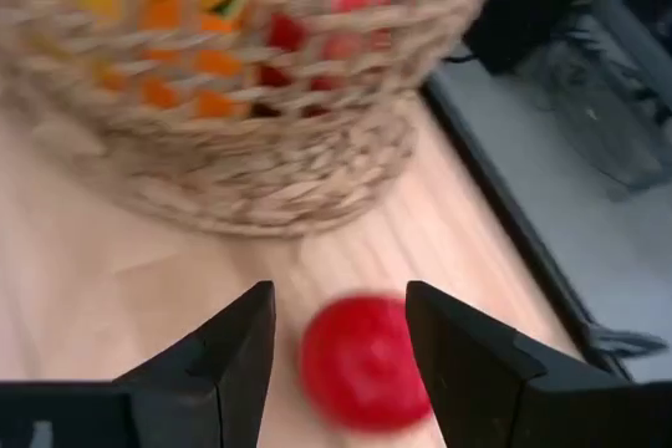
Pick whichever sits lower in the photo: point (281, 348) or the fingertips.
point (281, 348)
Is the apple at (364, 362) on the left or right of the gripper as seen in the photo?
right
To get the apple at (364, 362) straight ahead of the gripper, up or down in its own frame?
down
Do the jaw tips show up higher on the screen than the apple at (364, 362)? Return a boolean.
true
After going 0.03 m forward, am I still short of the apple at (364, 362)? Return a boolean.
true
